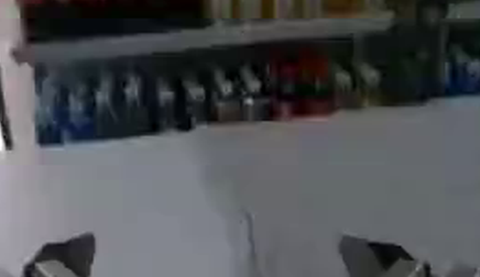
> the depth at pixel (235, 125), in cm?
Approximately 57.5 cm.
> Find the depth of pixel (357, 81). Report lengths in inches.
About 58.4 in from the camera.
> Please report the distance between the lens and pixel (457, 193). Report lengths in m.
Roughly 0.464 m.
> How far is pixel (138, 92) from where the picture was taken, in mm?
I'd estimate 1341 mm.
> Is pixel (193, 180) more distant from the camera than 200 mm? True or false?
True
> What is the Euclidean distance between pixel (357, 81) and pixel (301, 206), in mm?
It comes to 1072 mm.
